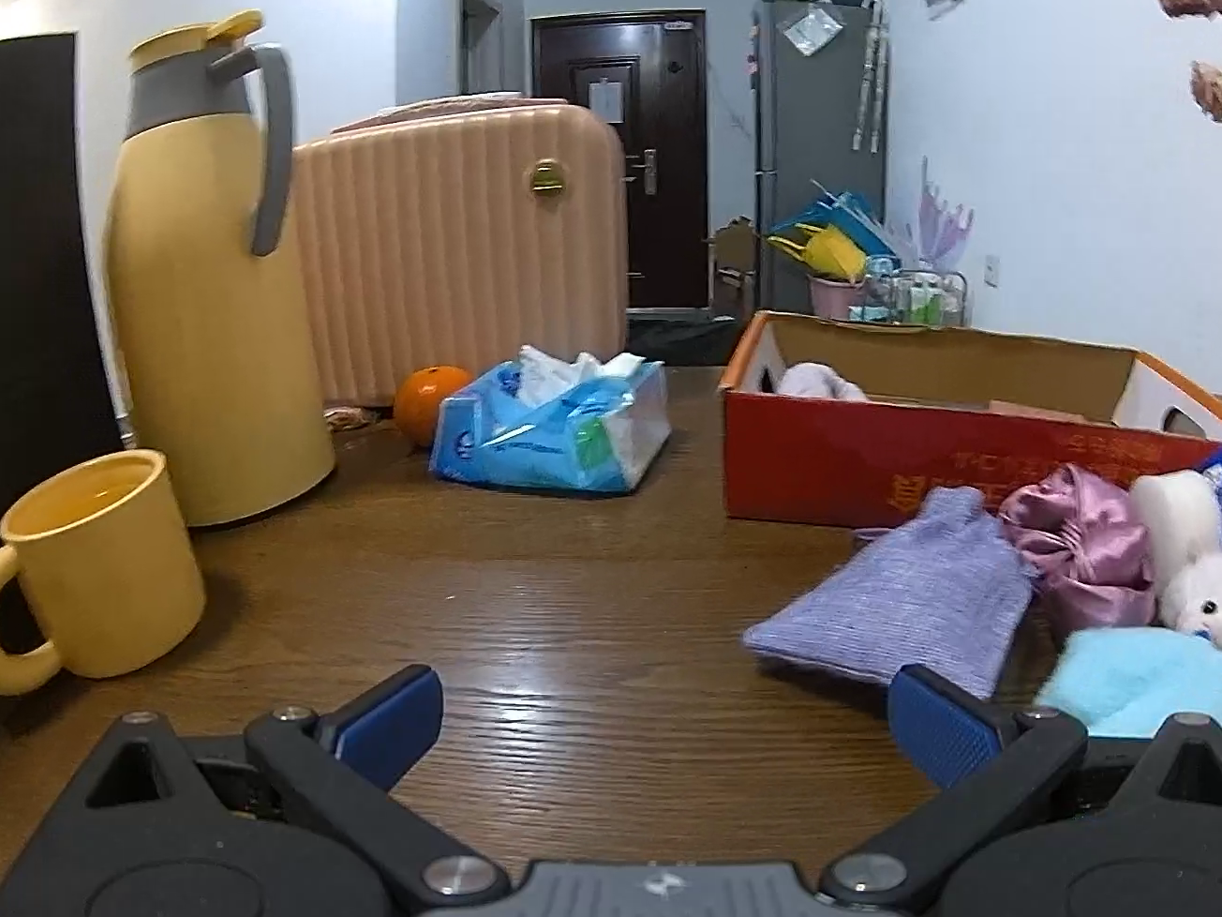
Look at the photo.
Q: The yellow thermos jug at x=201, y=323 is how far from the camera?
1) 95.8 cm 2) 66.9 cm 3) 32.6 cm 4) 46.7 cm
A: 3)
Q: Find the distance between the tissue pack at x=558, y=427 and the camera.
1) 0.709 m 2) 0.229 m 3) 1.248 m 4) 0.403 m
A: 4)
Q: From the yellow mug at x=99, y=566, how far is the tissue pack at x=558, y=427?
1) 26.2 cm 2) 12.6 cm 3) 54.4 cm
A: 1)
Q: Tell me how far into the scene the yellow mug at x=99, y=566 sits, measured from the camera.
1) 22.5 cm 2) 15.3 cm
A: 1)
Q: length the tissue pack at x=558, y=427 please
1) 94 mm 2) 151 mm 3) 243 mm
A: 2)
